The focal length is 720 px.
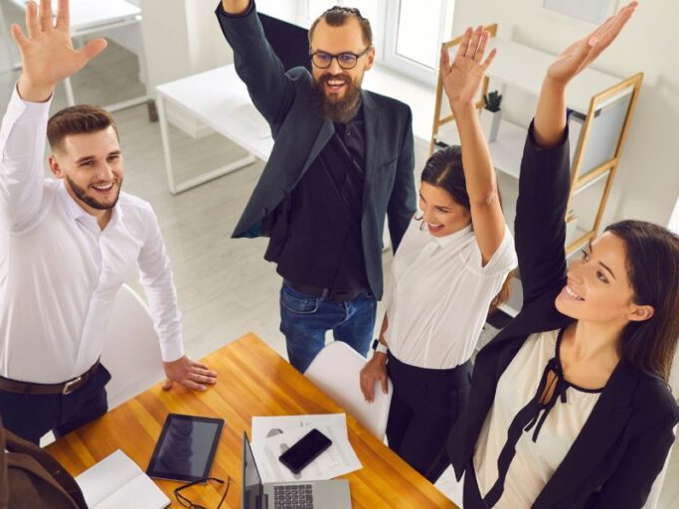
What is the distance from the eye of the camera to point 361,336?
2.66 meters

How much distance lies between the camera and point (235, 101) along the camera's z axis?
4.09 meters

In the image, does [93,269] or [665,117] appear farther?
[665,117]

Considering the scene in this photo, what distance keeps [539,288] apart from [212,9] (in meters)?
3.75

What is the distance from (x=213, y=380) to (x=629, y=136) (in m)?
1.93

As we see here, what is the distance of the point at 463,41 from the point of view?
169 centimetres

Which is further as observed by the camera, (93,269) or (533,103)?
(533,103)

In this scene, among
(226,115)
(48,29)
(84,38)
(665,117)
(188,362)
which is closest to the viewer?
(48,29)

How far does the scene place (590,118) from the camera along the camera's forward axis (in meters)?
2.59

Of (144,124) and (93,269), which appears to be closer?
(93,269)

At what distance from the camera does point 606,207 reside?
3.15m

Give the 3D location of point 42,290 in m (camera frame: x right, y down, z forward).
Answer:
(-0.78, 0.09, 1.85)

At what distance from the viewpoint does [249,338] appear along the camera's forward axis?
7.73 feet

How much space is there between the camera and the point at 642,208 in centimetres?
301

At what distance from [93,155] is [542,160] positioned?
1119 mm

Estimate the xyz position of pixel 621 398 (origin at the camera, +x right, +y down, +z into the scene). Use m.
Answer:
(0.59, 0.30, 1.50)

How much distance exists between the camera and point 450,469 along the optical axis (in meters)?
2.96

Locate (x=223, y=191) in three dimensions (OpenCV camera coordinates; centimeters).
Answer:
(-75, -41, 459)

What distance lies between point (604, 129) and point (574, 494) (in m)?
1.65

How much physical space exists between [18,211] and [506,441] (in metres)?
1.29

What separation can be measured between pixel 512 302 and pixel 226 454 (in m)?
1.66

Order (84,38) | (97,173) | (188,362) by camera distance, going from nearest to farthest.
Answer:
1. (97,173)
2. (188,362)
3. (84,38)

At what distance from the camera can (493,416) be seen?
177 centimetres
